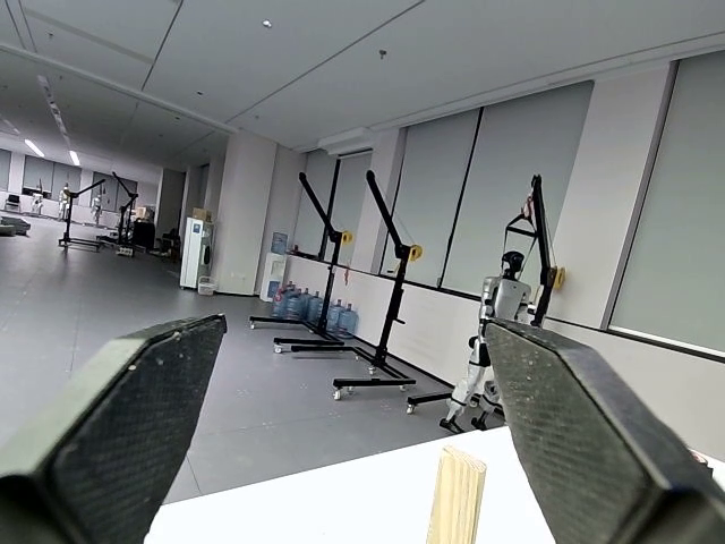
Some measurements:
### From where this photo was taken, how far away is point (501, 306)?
That's 193.6 centimeters.

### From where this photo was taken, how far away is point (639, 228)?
That's 209.8 centimeters.

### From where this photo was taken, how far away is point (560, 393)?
That's 6.6 centimeters.

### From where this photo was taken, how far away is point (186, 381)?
That's 8.0 centimeters.

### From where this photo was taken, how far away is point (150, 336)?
That's 7.0 centimeters.

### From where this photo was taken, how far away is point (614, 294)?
That's 215.8 centimeters.

